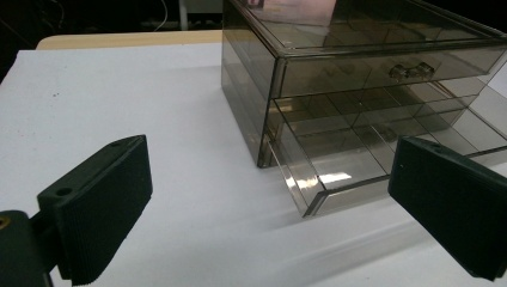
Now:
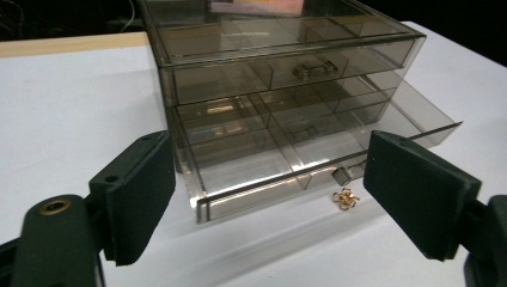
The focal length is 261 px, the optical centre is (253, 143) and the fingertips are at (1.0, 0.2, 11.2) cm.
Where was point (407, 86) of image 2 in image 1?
[493, 93]
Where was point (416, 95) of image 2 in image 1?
[504, 102]
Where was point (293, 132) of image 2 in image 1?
[371, 133]
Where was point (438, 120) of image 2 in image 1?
out of view
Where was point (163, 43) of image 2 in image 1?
[274, 35]
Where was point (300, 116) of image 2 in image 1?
[383, 118]
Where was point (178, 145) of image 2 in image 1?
[270, 138]
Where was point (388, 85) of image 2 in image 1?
[466, 92]
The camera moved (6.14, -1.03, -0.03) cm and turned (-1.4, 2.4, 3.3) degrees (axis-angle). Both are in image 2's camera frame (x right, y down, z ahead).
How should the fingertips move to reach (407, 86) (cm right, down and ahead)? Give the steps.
Match in image 1: (493, 93)
Lens distortion: small
With the camera's turn undone = (493, 93) rotated by (1.4, -2.4, -3.3) degrees = (471, 75)
Parallax in x = 471 - 407 = 64 px
Pixels from centre = 471 - 253 = 218 px
Depth = (focal length * move right - pixels from centre * move ahead) / parallax = (261 * 6.14 - 218 * (-0.03)) / 64 = (1602.54 - (-6.54)) / 64 = 1609.08 / 64 = 25.1 cm
Right of the camera: about 14.9 cm
Down from the camera: about -5.6 cm
Offset = (right, down, depth) - fingertips = (14.9, -5.6, 25.1) - (1.0, 0.2, 11.2) = (13.9, -5.8, 13.9) cm
Between the fingers? no
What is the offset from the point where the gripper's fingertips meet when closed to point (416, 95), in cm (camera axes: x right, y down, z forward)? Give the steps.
Match in image 1: (504, 102)
Lens distortion: small
With the camera's turn undone = (504, 102) rotated by (1.4, -2.4, -3.3) degrees = (482, 83)
Parallax in x = 482 - 416 = 66 px
Pixels from centre = 482 - 253 = 229 px
Depth = (focal length * move right - pixels from centre * move ahead) / parallax = (261 * 6.14 - 229 * (-0.03)) / 66 = (1602.54 - (-6.87)) / 66 = 1609.41 / 66 = 24.4 cm
Right of the camera: about 15.4 cm
Down from the camera: about -4.6 cm
Offset = (right, down, depth) - fingertips = (15.4, -4.6, 24.4) - (1.0, 0.2, 11.2) = (14.4, -4.8, 13.2) cm
Between the fingers? no
